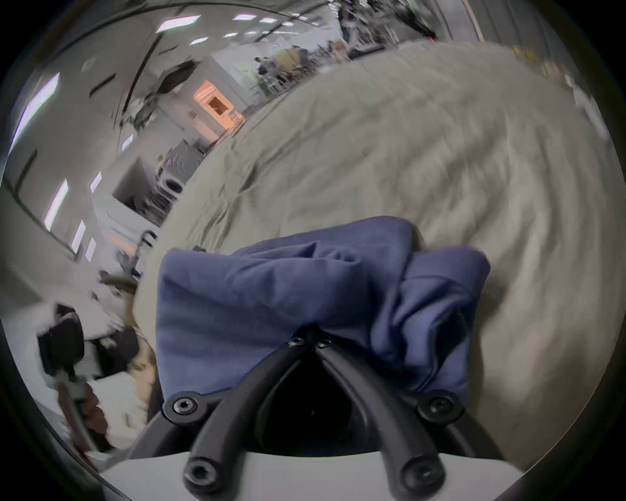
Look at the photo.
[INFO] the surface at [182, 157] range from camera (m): 1.98
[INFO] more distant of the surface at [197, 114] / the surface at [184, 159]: surface at [197, 114]
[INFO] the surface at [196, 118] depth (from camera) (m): 4.19
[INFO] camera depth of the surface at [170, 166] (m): 1.84
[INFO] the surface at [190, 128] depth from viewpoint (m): 4.41
